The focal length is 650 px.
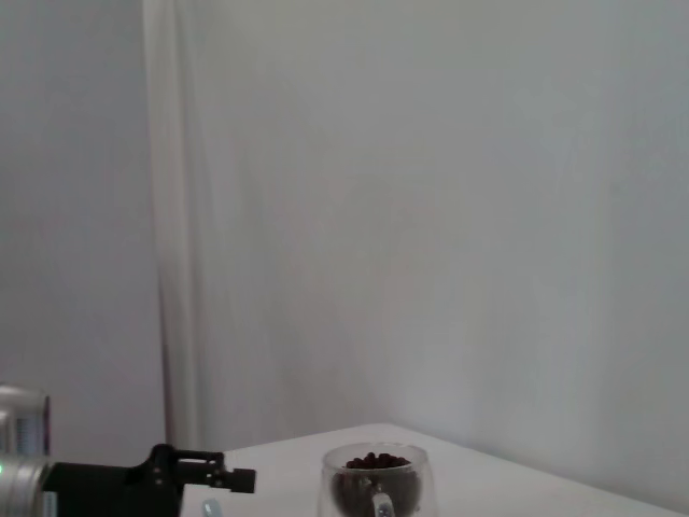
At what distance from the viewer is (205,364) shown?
1.486 meters

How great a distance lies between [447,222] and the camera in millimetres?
805

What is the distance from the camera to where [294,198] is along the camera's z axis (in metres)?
1.105

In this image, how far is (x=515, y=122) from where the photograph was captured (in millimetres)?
709

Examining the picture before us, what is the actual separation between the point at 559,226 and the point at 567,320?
9.7 centimetres

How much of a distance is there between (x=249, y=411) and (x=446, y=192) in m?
0.723

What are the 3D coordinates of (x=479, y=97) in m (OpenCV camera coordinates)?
(0.146, -0.185, 0.746)

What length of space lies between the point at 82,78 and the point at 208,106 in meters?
0.262

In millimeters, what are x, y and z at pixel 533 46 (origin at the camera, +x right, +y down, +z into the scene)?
(188, -220, 680)

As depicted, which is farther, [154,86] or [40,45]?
[154,86]

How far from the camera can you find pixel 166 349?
64.95 inches

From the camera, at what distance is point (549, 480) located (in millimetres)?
674

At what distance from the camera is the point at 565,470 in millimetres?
685

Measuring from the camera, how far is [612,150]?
2.027 feet

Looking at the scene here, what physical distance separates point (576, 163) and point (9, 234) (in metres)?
1.107

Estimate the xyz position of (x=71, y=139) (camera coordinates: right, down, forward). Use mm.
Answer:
(-574, -247, 1348)

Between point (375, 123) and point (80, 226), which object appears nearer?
point (375, 123)

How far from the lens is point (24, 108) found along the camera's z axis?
129.3 centimetres

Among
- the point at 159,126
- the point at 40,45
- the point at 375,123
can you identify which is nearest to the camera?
the point at 375,123

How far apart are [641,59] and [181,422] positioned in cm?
137.8

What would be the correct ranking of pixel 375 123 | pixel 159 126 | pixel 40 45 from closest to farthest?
1. pixel 375 123
2. pixel 40 45
3. pixel 159 126

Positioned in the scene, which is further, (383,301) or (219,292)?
(219,292)

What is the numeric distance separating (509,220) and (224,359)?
848 millimetres
